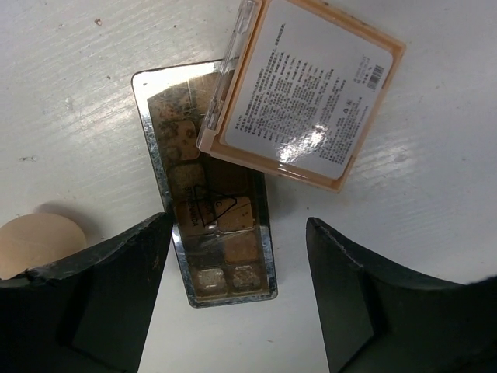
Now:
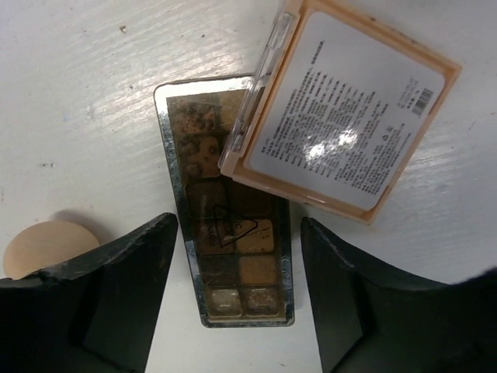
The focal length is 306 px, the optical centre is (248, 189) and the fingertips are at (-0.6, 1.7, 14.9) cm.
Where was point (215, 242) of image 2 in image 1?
[198, 222]
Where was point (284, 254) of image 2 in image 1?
[263, 228]
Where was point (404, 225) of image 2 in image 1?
[370, 193]
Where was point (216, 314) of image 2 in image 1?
[203, 294]
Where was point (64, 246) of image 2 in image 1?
[48, 238]
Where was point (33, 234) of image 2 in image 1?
[16, 227]
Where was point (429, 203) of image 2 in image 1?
[390, 172]
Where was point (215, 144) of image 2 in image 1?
[192, 127]
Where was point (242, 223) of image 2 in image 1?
[221, 201]
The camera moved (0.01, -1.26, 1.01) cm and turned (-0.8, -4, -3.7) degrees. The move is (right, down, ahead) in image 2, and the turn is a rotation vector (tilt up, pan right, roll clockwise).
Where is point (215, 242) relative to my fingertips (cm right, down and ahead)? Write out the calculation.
Match in image 1: (198, 222)
Lens distortion: small
Corrected for the turn = (198, 222) rotated by (0.8, 4, 3.7) degrees = (218, 215)
Disparity in y = 215 − 242 = -27 px
Pixels from centre = 215 − 189 = 26 px
Depth = (focal length × move down − pixels from centre × move ahead) ÷ disparity = (306 × (-1.26) − 26 × 1.01) ÷ (-27) = (-385.56 − 26.26) ÷ (-27) = -411.82 ÷ (-27) = 15.3 cm
Right of the camera = (x − centre x) × depth ÷ focal length = (215 − 248) × 15.3 ÷ 306 = -1.7 cm
Down from the camera = (y − centre y) × depth ÷ focal length = (242 − 189) × 15.3 ÷ 306 = 2.7 cm
From the fingertips = (right, down, depth) − fingertips = (-1.7, 2.7, 15.3) − (-0.6, 1.7, 14.9) = (-1.1, 1.0, 0.4) cm
Would the fingertips close on that exact spot? yes
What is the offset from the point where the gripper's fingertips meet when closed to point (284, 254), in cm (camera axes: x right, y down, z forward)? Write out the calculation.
Match in image 1: (263, 228)
Lens distortion: small
Corrected for the turn = (263, 228) rotated by (0.8, 4, 3.7) degrees = (282, 225)
Disparity in y = 225 − 254 = -29 px
Pixels from centre = 225 − 189 = 36 px
Depth = (focal length × move down − pixels from centre × move ahead) ÷ disparity = (306 × (-1.26) − 36 × 1.01) ÷ (-29) = (-385.56 − 36.36) ÷ (-29) = -421.92 ÷ (-29) = 14.5 cm
Right of the camera = (x − centre x) × depth ÷ focal length = (284 − 248) × 14.5 ÷ 306 = 1.7 cm
Down from the camera = (y − centre y) × depth ÷ focal length = (254 − 189) × 14.5 ÷ 306 = 3.1 cm
From the fingertips = (right, down, depth) − fingertips = (1.7, 3.1, 14.5) − (-0.6, 1.7, 14.9) = (2.3, 1.4, -0.4) cm
Would the fingertips close on that exact spot? maybe
